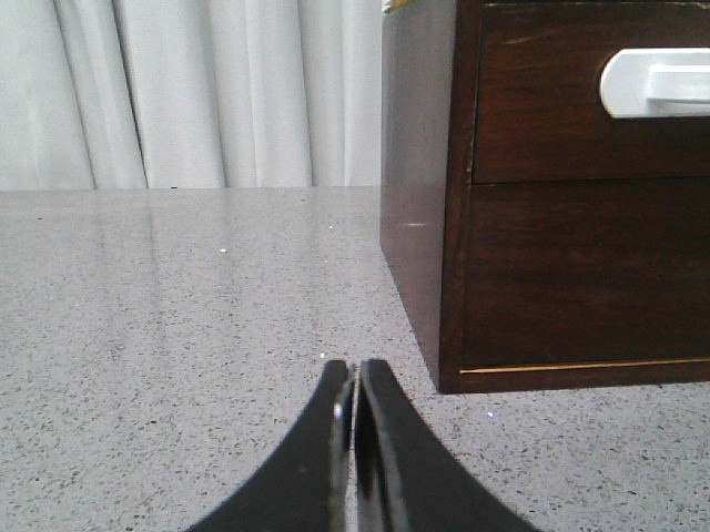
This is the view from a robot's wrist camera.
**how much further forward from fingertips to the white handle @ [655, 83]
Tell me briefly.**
Estimated 153 millimeters.

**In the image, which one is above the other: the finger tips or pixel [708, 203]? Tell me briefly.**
In the image, pixel [708, 203] is above the finger tips.

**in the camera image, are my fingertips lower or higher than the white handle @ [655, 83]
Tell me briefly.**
The fingertips are lower in the camera image.

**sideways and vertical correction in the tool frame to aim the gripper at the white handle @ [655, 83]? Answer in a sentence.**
The in-plane displacement from the gripper axis to the white handle @ [655, 83] amounts to 134 millimeters to the right and 53 millimeters up.

